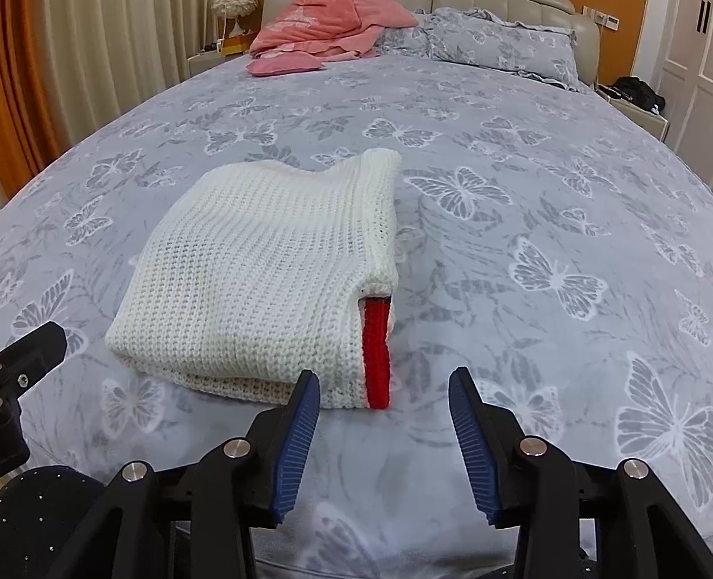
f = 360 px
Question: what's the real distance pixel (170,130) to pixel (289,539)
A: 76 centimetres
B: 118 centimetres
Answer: A

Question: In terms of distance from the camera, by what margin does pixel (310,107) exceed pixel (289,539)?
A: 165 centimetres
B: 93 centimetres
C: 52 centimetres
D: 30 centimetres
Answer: C

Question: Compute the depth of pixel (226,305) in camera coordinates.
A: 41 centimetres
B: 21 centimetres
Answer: B

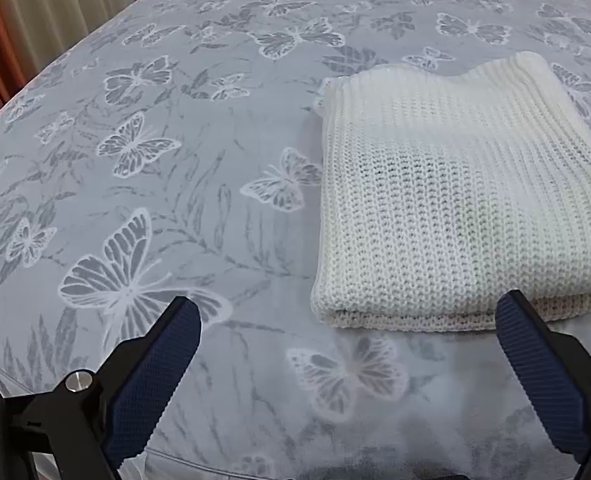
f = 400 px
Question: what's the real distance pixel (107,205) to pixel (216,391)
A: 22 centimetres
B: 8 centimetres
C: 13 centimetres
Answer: A

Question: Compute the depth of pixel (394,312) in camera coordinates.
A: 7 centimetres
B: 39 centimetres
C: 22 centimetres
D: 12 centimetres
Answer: C

